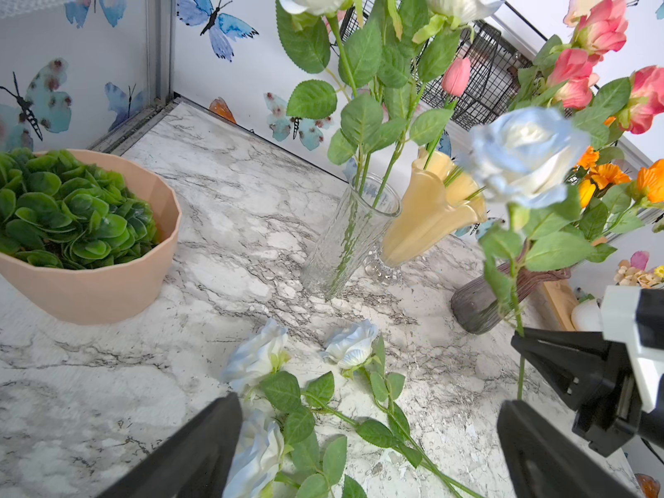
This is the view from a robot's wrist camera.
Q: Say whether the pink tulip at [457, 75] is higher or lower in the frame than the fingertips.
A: The pink tulip at [457, 75] is higher in the frame.
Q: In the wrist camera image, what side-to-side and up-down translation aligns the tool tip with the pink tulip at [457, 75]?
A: Slide 12.1 cm to the right and 11.9 cm up.
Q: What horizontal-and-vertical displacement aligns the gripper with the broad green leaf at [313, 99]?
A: I'd say 5.2 cm to the left and 9.1 cm up.
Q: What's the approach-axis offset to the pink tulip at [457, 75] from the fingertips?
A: It's 37.7 cm.
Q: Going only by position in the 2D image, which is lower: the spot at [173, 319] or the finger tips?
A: The finger tips are lower in the 2D image.
